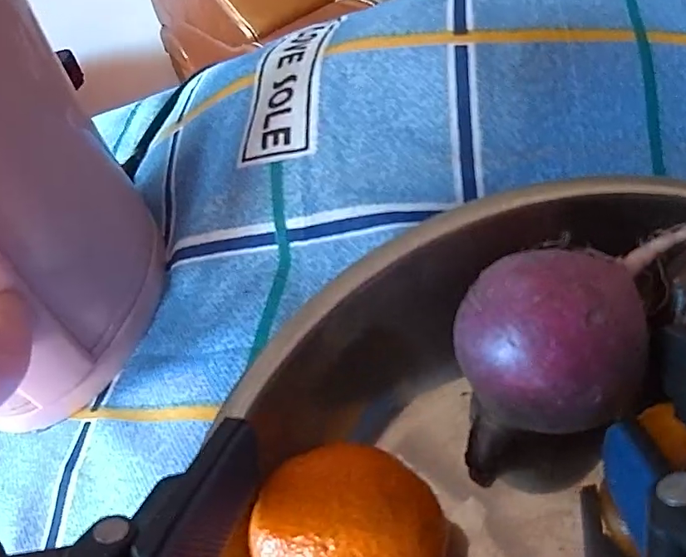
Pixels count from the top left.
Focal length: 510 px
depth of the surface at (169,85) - 209.1 cm
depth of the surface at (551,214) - 14.5 cm
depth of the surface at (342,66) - 20.3 cm
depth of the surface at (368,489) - 10.1 cm
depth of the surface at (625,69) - 17.3 cm
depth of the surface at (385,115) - 20.0 cm
